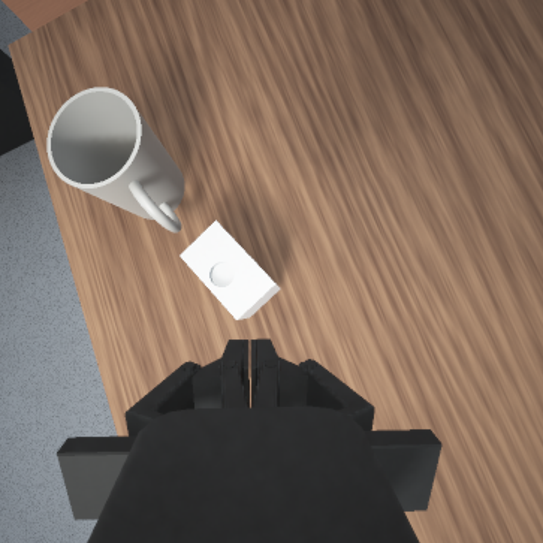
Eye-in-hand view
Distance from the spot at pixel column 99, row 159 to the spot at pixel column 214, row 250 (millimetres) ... 157
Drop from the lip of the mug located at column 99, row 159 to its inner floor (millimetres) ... 94
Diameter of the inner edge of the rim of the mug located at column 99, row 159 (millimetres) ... 76
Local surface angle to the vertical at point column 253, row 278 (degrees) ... 90
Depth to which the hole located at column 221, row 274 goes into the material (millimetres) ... 7
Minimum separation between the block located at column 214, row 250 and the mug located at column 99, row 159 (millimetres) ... 25
